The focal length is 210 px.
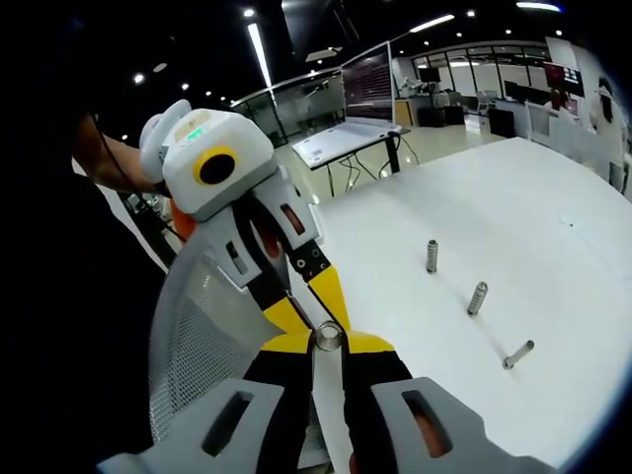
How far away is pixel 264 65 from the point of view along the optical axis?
3.889 metres

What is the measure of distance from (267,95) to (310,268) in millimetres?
6364

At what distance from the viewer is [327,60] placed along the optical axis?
422.7cm

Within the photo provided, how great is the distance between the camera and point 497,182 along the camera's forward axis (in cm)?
39.8

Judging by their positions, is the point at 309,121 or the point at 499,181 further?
the point at 309,121

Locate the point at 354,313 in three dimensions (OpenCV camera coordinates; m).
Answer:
(0.042, 0.103, 0.282)

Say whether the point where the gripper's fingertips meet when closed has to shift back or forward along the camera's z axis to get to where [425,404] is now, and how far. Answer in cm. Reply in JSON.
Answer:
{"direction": "back", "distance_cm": 8.2}

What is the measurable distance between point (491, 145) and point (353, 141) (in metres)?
0.639

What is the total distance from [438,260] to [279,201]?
271mm

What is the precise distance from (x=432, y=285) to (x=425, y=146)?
342.0 cm

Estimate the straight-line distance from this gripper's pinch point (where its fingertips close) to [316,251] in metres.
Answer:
0.057

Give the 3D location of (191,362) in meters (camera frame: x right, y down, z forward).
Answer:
(-0.138, 0.126, 0.157)

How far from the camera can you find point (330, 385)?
207 mm

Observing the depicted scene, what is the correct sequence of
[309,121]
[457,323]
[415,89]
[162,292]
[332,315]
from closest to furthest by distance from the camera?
[332,315]
[162,292]
[457,323]
[415,89]
[309,121]

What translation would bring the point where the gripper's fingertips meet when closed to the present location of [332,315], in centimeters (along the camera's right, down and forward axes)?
(0.1, -1.2, 0.8)

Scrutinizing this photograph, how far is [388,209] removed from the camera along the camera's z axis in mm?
455

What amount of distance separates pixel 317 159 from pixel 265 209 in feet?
1.202

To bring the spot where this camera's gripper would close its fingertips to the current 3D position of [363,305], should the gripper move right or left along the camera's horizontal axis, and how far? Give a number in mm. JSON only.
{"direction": "right", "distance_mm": 53}

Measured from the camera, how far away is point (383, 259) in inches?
13.56

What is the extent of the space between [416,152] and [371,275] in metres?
3.123

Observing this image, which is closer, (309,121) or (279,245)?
(279,245)

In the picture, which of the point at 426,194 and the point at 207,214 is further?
the point at 426,194

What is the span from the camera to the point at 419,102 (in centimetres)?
375.1

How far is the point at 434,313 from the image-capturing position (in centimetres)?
23.5

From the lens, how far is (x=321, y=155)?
0.486 m

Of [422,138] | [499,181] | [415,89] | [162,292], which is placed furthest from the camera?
[415,89]

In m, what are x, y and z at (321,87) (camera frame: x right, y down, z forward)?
(-0.075, -4.239, 4.655)
